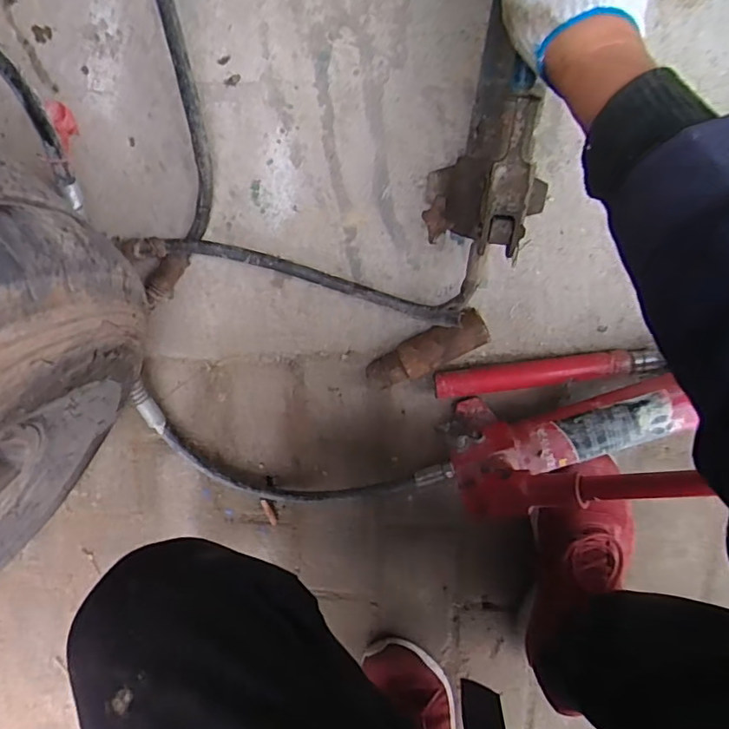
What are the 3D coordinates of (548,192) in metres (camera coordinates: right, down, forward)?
(0.189, -0.177, 0.543)

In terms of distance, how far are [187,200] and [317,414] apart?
0.909ft

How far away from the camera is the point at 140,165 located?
1.812 ft

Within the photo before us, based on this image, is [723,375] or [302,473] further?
[302,473]

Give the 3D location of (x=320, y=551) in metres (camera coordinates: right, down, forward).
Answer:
(-0.055, 0.233, 0.658)

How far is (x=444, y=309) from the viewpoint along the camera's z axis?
54.5 cm

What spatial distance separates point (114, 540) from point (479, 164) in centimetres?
61.7

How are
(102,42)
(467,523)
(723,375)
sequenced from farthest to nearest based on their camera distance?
(467,523), (102,42), (723,375)

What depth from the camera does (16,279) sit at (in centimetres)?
23.5

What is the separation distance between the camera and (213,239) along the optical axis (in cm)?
57.6

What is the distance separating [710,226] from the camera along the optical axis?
0.276 metres

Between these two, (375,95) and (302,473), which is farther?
(302,473)

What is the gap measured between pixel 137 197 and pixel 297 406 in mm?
289

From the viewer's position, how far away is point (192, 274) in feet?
1.946

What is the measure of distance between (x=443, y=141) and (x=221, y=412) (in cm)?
39.3

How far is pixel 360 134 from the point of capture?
53.0 cm

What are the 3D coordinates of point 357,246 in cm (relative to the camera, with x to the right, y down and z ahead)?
(-0.7, -12.8, 57.0)

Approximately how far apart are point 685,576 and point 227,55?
0.807 meters

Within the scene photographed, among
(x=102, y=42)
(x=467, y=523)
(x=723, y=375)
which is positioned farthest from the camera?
(x=467, y=523)

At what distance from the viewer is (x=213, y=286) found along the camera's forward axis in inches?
23.52

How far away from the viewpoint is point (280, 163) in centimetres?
54.4

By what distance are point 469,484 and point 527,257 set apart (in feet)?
0.817

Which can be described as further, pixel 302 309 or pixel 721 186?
pixel 302 309
